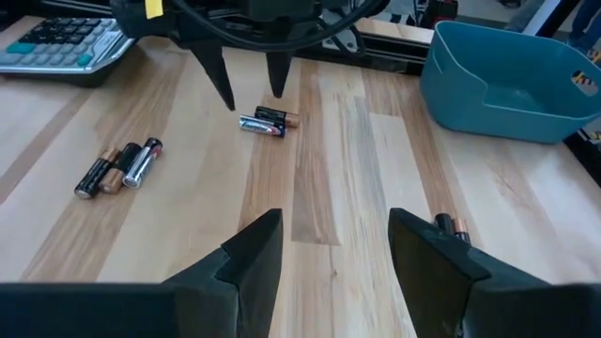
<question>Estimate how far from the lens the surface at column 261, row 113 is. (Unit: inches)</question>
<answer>I'd say 13 inches.</answer>
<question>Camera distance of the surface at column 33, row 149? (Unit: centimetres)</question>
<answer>26 centimetres or so.</answer>
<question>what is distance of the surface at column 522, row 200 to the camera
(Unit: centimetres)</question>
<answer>It's roughly 32 centimetres from the lens.</answer>
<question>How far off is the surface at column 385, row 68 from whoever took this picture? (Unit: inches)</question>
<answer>Maybe 17 inches.</answer>
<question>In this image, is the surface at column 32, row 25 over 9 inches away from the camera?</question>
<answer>yep</answer>
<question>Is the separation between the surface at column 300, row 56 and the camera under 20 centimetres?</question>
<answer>nope</answer>
